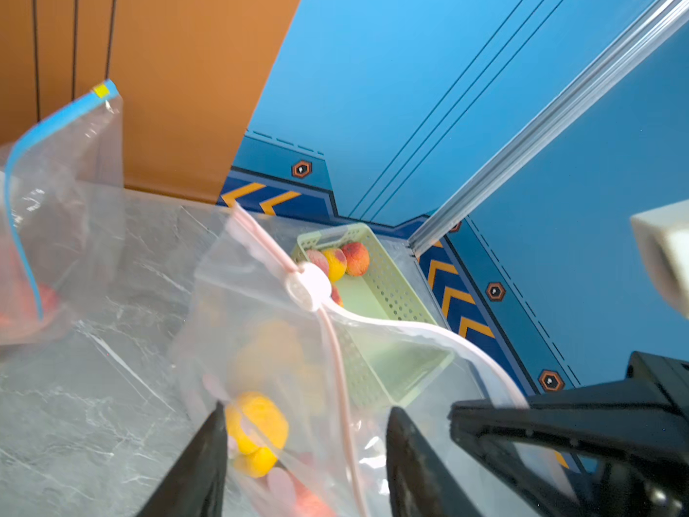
estimated depth of pixel (x=409, y=16):
476 mm
camera range to pixel (x=551, y=207):
747 mm
pixel (x=206, y=516) camera range:
75 mm
